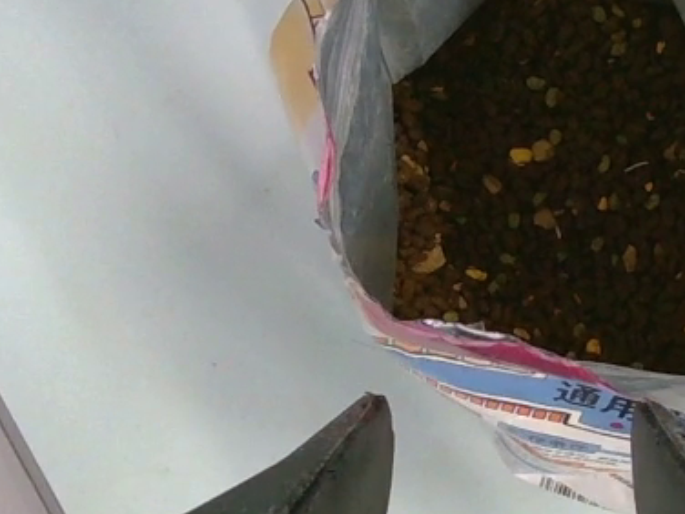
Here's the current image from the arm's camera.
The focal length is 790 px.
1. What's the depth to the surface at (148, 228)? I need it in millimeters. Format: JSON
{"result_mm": 552}
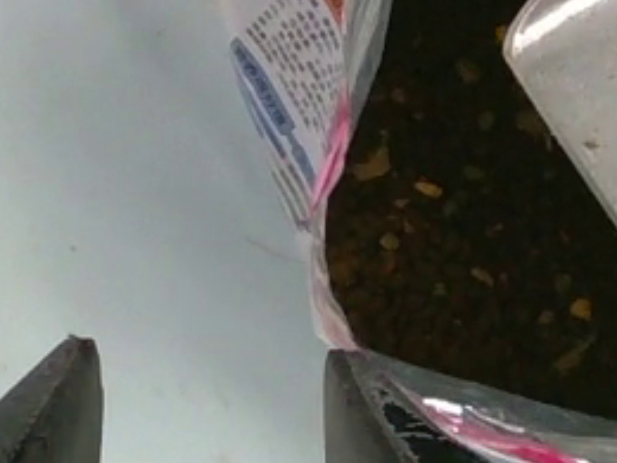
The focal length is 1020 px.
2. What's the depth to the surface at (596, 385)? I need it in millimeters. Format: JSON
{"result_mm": 362}
